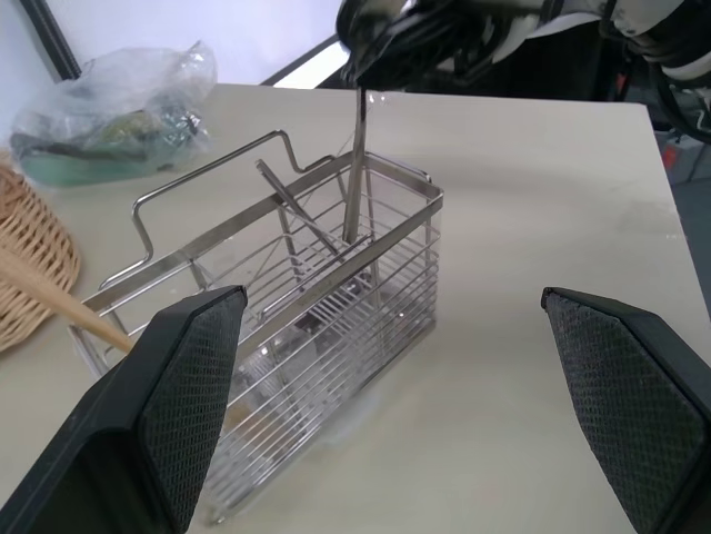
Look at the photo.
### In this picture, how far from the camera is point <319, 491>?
approximately 26.8 centimetres

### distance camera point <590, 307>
approximately 8.4 centimetres

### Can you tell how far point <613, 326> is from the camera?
approximately 7.5 centimetres

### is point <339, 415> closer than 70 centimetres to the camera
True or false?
true

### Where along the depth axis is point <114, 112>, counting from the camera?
approximately 55.9 centimetres

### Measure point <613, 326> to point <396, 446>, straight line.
approximately 23.4 centimetres

